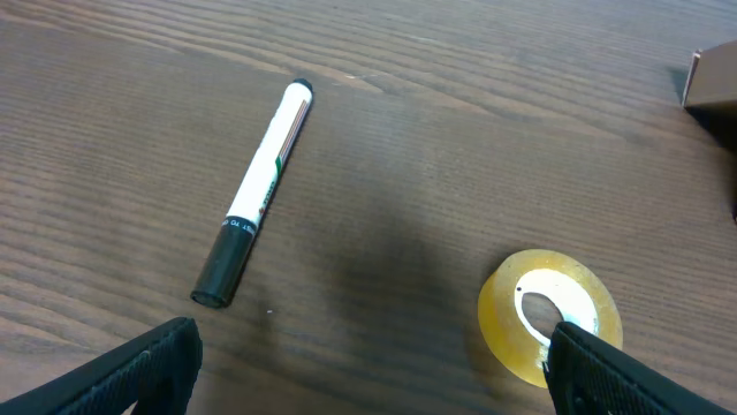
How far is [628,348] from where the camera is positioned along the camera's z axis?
0.168 m

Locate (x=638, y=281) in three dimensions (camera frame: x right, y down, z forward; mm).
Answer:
(135, 37, 187)

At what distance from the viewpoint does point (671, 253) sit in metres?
0.198

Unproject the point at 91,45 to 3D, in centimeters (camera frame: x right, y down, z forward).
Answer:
(-18.5, -10.8, 24.5)

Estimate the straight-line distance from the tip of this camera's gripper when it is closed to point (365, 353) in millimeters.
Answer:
67

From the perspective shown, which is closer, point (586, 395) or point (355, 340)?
point (586, 395)

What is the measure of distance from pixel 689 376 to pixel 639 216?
85mm

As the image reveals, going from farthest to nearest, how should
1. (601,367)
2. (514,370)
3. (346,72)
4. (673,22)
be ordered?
(673,22), (346,72), (514,370), (601,367)

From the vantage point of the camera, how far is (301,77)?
245 mm

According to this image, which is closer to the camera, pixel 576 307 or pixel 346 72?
pixel 576 307

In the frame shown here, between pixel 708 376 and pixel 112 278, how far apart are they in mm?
267

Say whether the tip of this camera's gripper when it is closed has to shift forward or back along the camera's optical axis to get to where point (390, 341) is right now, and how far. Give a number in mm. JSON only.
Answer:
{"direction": "forward", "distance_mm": 65}

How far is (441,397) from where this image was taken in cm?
15.0

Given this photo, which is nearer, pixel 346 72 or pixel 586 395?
pixel 586 395

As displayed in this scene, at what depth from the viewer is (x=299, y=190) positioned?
0.650 feet

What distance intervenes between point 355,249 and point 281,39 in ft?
0.568

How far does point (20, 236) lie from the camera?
17.0cm

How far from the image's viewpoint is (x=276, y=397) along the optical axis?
0.145 meters

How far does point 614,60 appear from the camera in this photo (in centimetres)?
29.1

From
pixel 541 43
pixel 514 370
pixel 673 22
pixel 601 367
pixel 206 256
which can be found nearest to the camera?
pixel 601 367

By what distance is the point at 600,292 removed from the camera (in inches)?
6.29

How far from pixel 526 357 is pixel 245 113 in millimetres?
196

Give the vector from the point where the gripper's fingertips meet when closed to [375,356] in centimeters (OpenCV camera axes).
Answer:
(0.3, 2.8, 6.1)

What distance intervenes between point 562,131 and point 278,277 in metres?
0.198

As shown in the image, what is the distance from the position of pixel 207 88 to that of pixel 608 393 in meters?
0.246

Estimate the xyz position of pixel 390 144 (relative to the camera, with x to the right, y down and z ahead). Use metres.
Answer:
(0.012, -0.038, 0.222)

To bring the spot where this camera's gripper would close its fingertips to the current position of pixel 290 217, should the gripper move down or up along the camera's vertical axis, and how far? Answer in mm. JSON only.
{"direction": "up", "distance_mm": 29}
